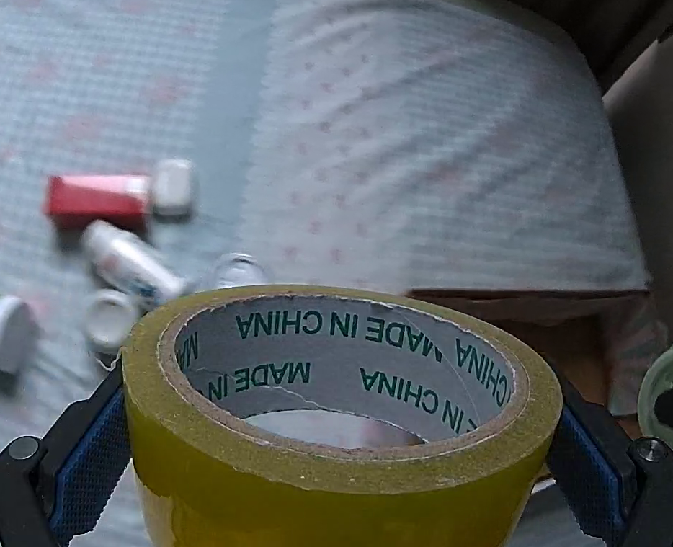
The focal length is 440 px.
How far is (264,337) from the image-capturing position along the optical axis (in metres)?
0.131

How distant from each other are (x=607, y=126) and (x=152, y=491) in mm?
807

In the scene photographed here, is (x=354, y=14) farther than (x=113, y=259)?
Yes

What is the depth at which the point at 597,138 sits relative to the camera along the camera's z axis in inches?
24.19

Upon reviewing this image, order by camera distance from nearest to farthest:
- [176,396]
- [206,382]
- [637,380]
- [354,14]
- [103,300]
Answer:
1. [176,396]
2. [206,382]
3. [103,300]
4. [637,380]
5. [354,14]

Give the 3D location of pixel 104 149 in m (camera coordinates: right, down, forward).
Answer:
(-0.252, -0.133, 0.421)

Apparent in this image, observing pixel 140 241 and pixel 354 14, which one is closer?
pixel 140 241

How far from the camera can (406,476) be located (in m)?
0.066

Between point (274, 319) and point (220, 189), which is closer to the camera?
point (274, 319)

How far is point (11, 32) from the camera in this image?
42.9 cm

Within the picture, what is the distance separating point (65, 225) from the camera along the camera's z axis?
1.235 feet

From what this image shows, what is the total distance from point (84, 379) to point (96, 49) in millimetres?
407

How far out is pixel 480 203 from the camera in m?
0.518

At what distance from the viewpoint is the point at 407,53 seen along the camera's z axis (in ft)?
1.836

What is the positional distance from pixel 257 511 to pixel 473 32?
724 millimetres

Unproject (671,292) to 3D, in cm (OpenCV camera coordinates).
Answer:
(59.6, 3.9, 62.3)

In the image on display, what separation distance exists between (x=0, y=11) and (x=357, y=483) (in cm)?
75.4

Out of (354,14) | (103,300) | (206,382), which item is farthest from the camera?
(354,14)

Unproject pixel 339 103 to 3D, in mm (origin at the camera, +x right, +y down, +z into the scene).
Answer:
(4, -207, 513)

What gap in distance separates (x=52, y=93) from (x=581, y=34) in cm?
91.2

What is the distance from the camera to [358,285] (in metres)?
0.455

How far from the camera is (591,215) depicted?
1.837ft

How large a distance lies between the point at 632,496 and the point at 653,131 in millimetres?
839
